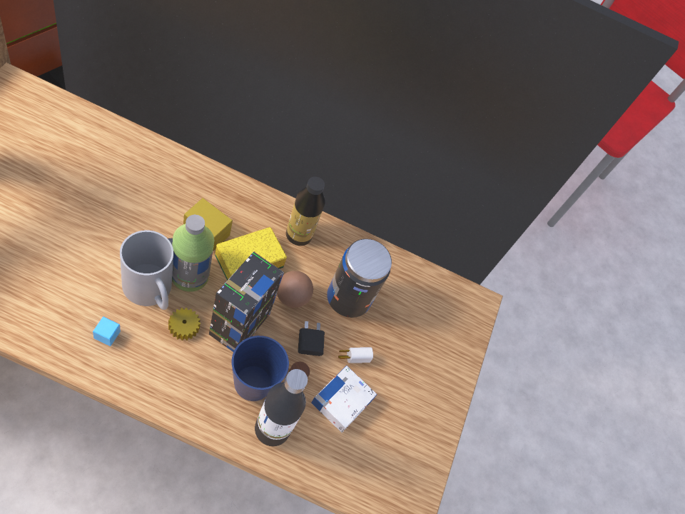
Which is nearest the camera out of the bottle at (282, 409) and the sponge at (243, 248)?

the bottle

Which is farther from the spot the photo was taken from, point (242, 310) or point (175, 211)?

point (175, 211)

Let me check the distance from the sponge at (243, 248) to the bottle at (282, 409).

1.2 feet

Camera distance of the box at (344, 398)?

4.0 feet

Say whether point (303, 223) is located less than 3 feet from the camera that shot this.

no

